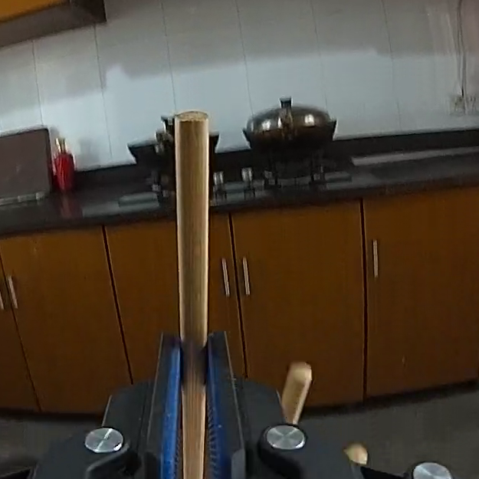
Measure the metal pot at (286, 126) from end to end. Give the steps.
Real size ≈ 27.8 cm
Endpoints: (246, 126), (335, 120)
Size in the image = √((335 − 246)² + (126 − 120)²) = 89 px
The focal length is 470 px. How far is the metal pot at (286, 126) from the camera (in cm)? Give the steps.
Depth = focal length × real size ÷ size in the image = 470 × 27.8 ÷ 89 = 146.8 cm
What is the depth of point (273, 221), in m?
1.260
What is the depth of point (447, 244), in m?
1.202
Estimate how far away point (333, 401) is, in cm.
135.9
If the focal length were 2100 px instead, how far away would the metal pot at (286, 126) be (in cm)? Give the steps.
Depth = focal length × real size ÷ size in the image = 2100 × 27.8 ÷ 89 = 656.0 cm
